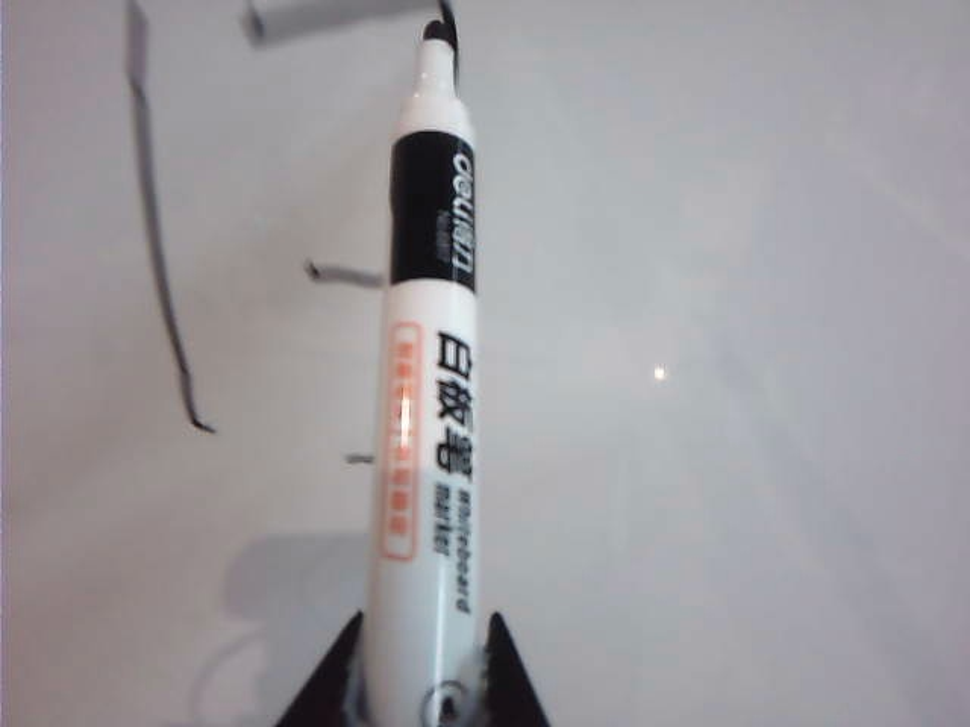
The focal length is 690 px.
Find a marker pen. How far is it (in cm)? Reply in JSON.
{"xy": [419, 659], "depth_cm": 8.1}
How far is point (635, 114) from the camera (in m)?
0.162
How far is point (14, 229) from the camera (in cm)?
21.1
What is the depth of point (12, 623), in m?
0.324
